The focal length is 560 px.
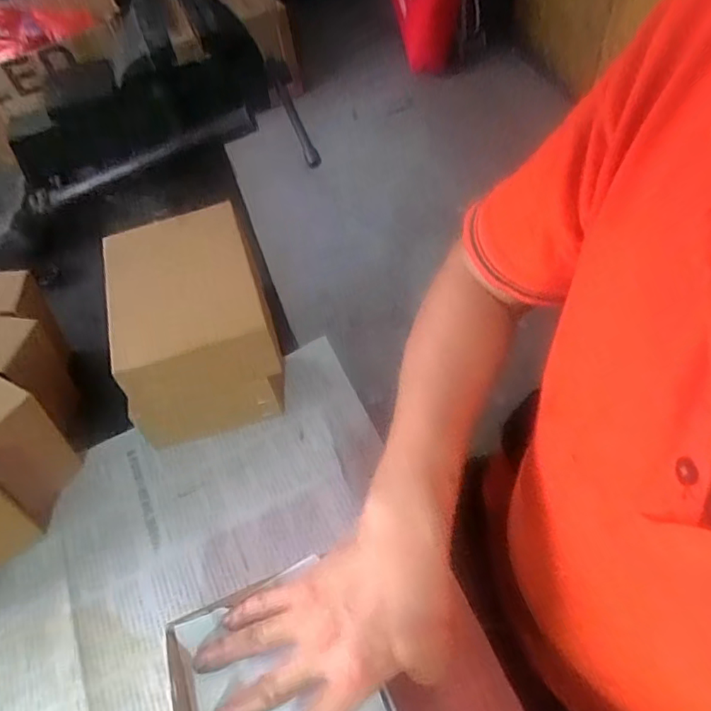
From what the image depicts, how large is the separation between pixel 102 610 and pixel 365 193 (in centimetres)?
161.2

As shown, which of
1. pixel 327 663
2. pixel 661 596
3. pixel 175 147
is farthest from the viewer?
pixel 175 147

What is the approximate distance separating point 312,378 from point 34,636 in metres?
0.29

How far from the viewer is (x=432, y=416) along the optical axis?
365 mm

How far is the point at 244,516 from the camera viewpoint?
0.44m

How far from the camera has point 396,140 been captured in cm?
183.7

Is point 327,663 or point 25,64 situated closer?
point 327,663

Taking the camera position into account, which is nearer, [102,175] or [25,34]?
[102,175]

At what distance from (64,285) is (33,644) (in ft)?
1.18

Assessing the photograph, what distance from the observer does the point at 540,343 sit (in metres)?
0.66

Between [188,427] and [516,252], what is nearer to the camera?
[516,252]

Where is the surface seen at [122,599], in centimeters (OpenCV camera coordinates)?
(-17.3, 18.2, 41.6)

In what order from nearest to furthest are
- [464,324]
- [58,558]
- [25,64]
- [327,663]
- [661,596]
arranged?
[661,596], [327,663], [464,324], [58,558], [25,64]

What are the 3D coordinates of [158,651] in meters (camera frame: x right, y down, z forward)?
(-0.139, 0.209, 0.394)

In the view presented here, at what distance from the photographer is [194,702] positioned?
0.34m

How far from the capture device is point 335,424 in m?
0.49

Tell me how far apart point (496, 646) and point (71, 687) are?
12.68 inches

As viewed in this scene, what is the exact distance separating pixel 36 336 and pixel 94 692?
0.26 metres

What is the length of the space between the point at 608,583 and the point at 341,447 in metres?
0.23

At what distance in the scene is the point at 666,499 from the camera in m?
0.24

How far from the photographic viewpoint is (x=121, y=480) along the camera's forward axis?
0.47 metres

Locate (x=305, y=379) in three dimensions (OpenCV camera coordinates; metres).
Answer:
(-0.046, 0.023, 0.517)

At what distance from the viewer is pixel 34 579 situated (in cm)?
42.8
